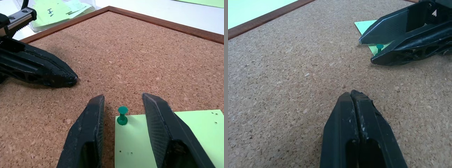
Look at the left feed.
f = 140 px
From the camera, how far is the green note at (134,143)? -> 8.8 centimetres.
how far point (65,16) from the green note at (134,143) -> 28.7 centimetres.
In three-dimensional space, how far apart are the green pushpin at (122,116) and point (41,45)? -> 16.5 centimetres.
